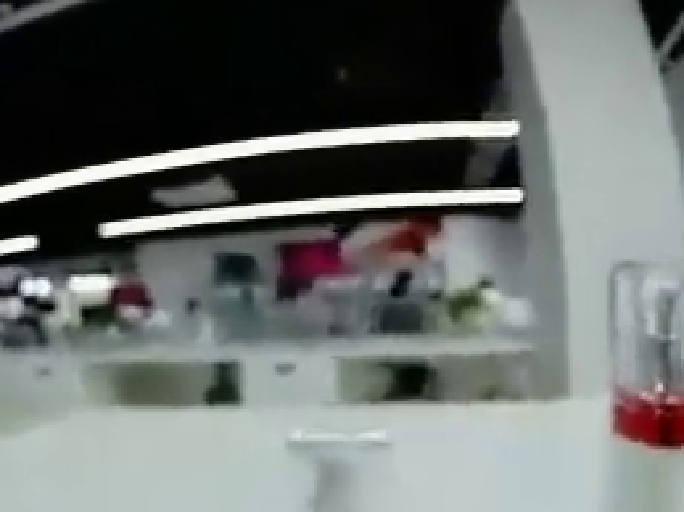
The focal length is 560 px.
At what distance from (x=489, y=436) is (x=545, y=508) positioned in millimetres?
258

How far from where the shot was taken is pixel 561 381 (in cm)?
245.6

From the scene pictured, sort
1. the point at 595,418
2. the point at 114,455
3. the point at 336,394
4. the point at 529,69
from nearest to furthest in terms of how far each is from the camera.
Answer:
the point at 114,455, the point at 595,418, the point at 336,394, the point at 529,69

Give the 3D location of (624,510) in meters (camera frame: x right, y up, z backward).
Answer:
(0.087, -0.067, -0.137)

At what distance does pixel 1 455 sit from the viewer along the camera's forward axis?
0.568 metres

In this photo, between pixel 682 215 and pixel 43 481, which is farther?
pixel 682 215

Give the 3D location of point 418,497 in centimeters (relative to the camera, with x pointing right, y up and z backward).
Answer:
(7.2, -19.9, -44.2)

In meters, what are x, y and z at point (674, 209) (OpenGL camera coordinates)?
(1.629, 0.292, -2.384)

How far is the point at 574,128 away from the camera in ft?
8.154

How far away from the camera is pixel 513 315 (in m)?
4.615

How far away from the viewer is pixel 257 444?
65.1cm

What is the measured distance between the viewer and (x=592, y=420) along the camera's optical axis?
0.713 m

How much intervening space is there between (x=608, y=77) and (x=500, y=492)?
2616 millimetres

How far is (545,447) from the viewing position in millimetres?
586

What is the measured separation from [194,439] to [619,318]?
2.065 feet

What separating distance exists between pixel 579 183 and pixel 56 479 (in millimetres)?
2498

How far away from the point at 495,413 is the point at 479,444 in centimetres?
19.7

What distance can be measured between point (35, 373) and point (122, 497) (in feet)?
7.849

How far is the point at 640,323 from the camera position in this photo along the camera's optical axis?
0.149 metres

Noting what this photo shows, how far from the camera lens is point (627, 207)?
2.421 metres

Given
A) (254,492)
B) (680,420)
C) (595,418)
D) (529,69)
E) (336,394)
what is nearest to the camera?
(680,420)

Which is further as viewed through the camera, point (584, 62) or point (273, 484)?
point (584, 62)

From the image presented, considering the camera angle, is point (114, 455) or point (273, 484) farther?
point (114, 455)
